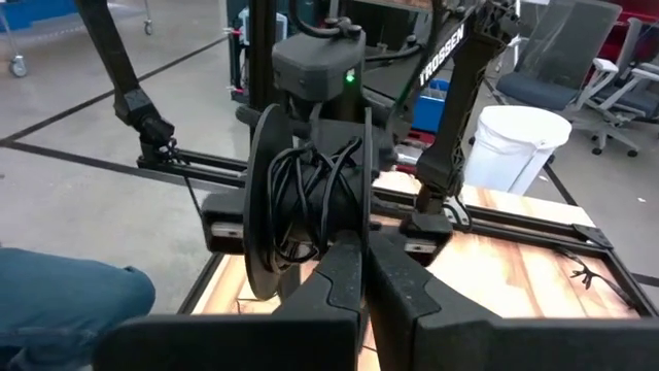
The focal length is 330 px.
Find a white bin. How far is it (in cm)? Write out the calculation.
Location: (522, 132)
Endpoints: (475, 138), (548, 158)
Apparent size = sqrt((548 - 475)^2 + (158 - 138)^2) = 76 px
Physical size: about 37.8 cm
Depth = focal length * physical size / apparent size = 330 * 37.8 / 76 = 164.1 cm
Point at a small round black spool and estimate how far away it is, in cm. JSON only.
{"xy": [273, 134], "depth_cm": 13.1}
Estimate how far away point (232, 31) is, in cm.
228.9
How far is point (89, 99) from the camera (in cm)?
258.9
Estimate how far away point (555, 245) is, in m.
0.674
